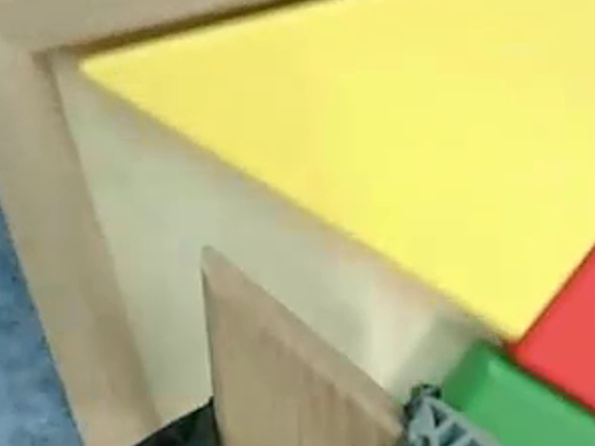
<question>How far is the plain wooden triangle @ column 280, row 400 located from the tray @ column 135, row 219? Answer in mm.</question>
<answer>34</answer>
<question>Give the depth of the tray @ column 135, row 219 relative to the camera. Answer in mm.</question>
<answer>126</answer>
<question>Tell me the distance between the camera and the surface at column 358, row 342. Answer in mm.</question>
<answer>130</answer>
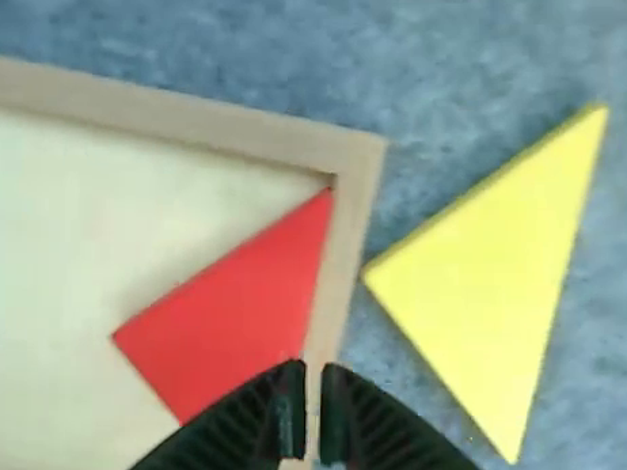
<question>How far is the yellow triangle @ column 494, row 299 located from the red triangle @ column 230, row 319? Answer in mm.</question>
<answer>66</answer>
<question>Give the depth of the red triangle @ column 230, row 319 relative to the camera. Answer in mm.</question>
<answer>153</answer>
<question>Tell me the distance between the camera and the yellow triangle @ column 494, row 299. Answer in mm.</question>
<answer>147</answer>
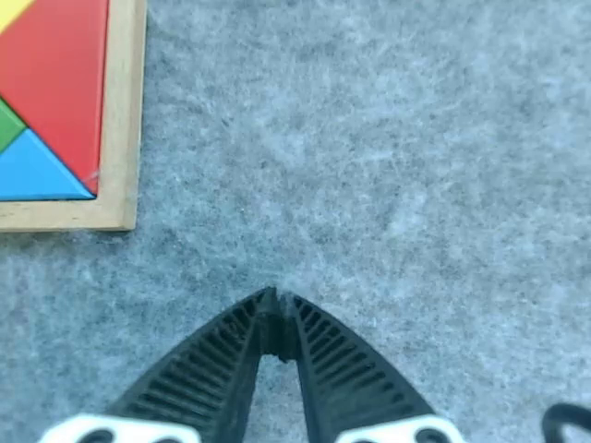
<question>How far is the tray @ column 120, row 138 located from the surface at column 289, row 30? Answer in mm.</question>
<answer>69</answer>
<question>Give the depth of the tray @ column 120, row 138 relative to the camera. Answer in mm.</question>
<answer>138</answer>
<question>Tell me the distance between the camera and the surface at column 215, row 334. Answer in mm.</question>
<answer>104</answer>
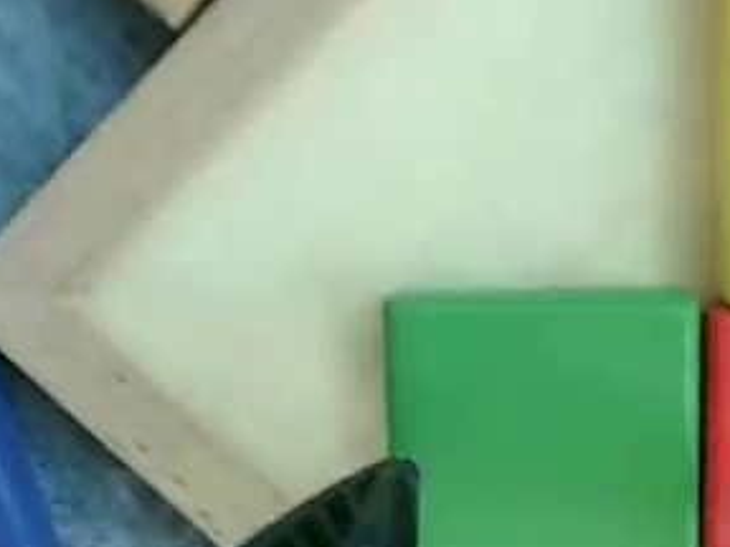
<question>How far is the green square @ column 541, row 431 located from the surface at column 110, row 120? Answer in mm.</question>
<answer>58</answer>
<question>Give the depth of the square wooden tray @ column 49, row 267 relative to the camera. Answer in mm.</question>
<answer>130</answer>
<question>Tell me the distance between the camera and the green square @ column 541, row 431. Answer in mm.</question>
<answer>126</answer>
